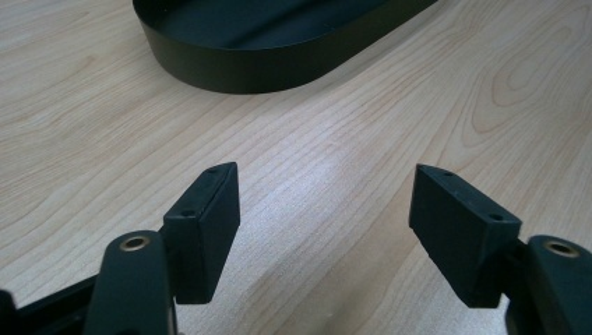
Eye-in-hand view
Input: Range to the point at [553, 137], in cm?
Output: approximately 16.9 cm
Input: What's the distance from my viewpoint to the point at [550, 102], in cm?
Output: approximately 18.6 cm
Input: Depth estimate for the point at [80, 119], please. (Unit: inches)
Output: approximately 6.9 in
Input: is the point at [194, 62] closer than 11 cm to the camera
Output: nope
